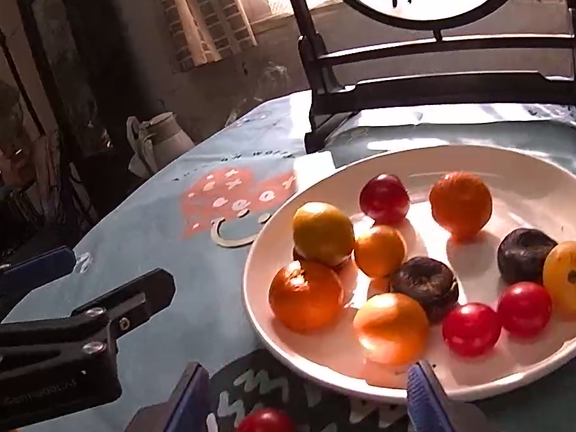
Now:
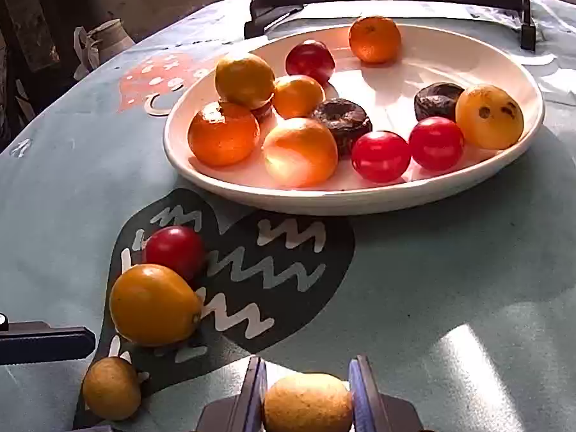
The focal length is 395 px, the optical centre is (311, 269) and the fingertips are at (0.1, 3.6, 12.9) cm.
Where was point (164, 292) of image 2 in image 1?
out of view
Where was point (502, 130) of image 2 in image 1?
out of view
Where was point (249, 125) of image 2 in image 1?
[333, 289]
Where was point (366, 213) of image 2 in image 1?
[462, 400]
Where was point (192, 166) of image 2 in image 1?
[276, 333]
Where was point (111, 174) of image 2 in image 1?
[185, 319]
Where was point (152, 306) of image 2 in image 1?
out of view
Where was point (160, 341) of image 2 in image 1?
out of view
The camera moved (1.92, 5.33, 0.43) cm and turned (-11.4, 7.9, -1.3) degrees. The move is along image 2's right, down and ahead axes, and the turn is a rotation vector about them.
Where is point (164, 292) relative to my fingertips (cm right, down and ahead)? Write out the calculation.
Same point in image 1: out of view, so can't triangulate
Depth by eye ≈ 15.9 cm
Right of the camera ≈ -6.2 cm
Down from the camera ≈ 1.0 cm
Offset = (right, down, depth) − fingertips = (-6.2, 1.0, 15.9) − (0.1, 3.6, 12.9) = (-6.3, -2.6, 3.0) cm
Between the fingers? no
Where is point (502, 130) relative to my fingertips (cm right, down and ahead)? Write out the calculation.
Same point in image 1: out of view, so can't triangulate
Depth by eye ≈ 17.6 cm
Right of the camera ≈ 9.8 cm
Down from the camera ≈ -7.1 cm
Offset = (right, down, depth) − fingertips = (9.8, -7.1, 17.6) − (0.1, 3.6, 12.9) = (9.7, -10.7, 4.7) cm
Between the fingers? no
